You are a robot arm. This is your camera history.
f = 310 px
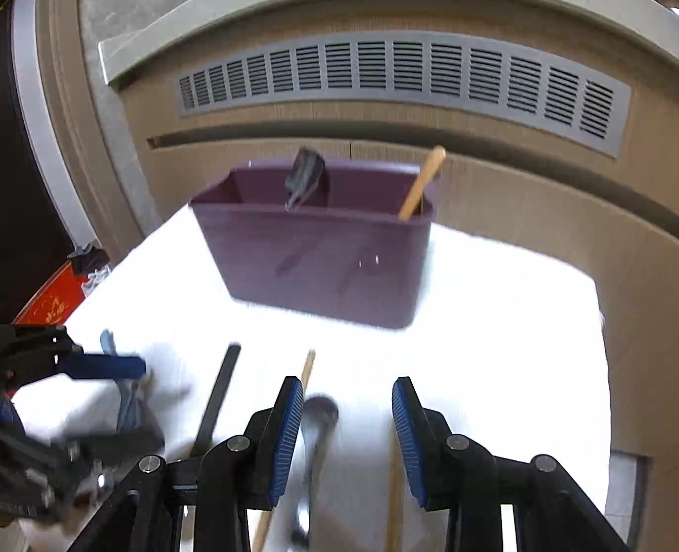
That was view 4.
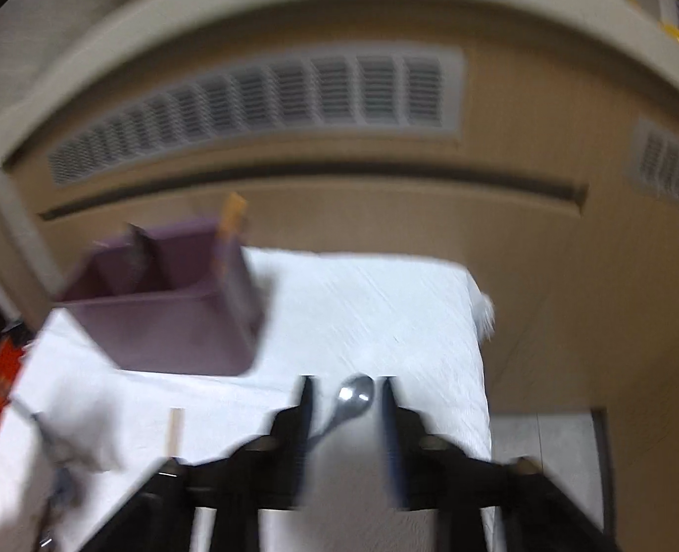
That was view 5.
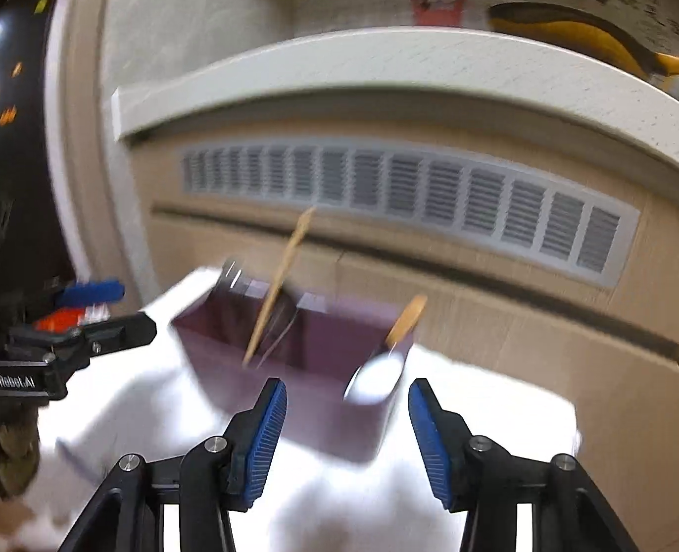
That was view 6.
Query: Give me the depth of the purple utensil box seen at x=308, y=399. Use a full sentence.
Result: The camera depth at the purple utensil box seen at x=308, y=399 is 19.1 centimetres.
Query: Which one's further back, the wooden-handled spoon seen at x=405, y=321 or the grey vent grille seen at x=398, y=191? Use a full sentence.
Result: Of the wooden-handled spoon seen at x=405, y=321 and the grey vent grille seen at x=398, y=191, the one farther from the camera is the grey vent grille.
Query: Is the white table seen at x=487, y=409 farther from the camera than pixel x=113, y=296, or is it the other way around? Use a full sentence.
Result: Comparing how far the white table seen at x=487, y=409 and pixel x=113, y=296 are from the camera, the farther is the white table seen at x=487, y=409.
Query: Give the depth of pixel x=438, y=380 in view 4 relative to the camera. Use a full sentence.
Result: Relative to the camera, pixel x=438, y=380 in view 4 sits at a depth of 20.4 centimetres.
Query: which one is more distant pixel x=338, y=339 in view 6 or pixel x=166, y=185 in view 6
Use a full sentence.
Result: Given pixel x=338, y=339 in view 6 and pixel x=166, y=185 in view 6, the farther one from the lens is pixel x=166, y=185 in view 6.
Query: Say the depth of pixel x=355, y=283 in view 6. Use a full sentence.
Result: The z-distance from the camera to pixel x=355, y=283 in view 6 is 36.2 centimetres.
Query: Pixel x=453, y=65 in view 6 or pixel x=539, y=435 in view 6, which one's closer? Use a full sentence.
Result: Between pixel x=539, y=435 in view 6 and pixel x=453, y=65 in view 6, the one closer to the camera is pixel x=453, y=65 in view 6.
